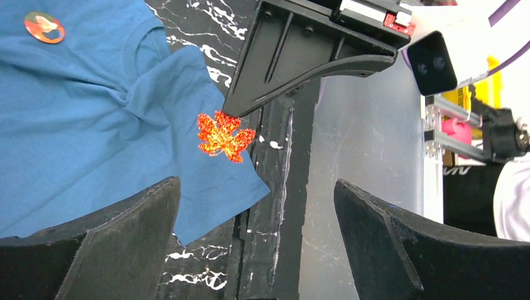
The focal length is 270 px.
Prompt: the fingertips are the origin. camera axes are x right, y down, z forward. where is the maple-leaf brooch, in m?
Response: (-0.030, -0.034, 0.055)

